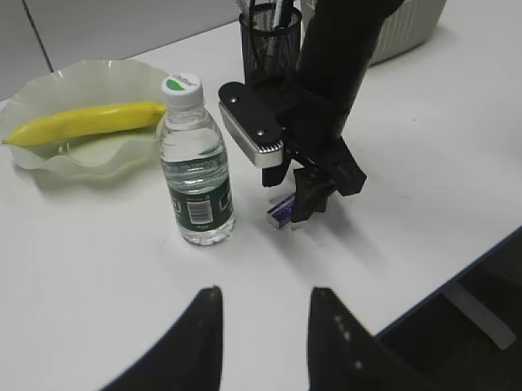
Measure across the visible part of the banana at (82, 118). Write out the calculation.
Physical span ≈ 3.2 cm
Edge pixels: (81, 108), (85, 135)
Span in pixels = √((85 - 81)² + (135 - 108)²) = 27 px
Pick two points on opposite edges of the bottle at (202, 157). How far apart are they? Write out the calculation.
Physical span ≈ 5.5 cm
Edge pixels: (162, 164), (226, 153)
Span in pixels = √((226 - 162)² + (164 - 153)²) = 65 px
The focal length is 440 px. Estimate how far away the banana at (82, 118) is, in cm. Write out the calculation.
Depth = focal length · physical span / span in pixels = 440 · 3.2 / 27 = 52.1 cm
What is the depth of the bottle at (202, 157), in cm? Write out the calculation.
Depth = focal length · physical span / span in pixels = 440 · 5.5 / 65 = 37.2 cm
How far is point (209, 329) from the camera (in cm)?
9.5
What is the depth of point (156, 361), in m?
0.08
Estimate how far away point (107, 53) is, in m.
0.69
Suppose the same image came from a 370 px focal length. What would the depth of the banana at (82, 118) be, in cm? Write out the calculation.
Depth = focal length · physical span / span in pixels = 370 · 3.2 / 27 = 43.9 cm
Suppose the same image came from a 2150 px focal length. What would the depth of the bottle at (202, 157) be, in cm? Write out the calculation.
Depth = focal length · physical span / span in pixels = 2150 · 5.5 / 65 = 181.9 cm
